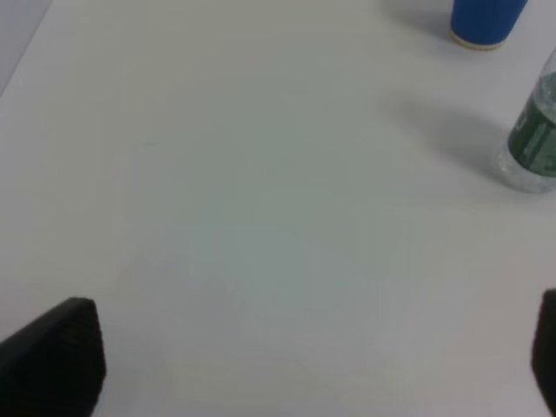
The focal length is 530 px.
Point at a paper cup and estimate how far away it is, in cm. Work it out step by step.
Location: (486, 20)
Endpoints: (450, 25), (514, 25)
Span in pixels = 514 - 450 = 64 px
Physical span ≈ 5.8 cm
Depth = focal length × physical span / span in pixels = 530 × 5.8 / 64 = 48.0 cm
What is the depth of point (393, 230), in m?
0.406
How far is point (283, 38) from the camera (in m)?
0.555
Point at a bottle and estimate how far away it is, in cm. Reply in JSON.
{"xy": [533, 144], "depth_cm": 38.8}
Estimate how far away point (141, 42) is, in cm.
54.9
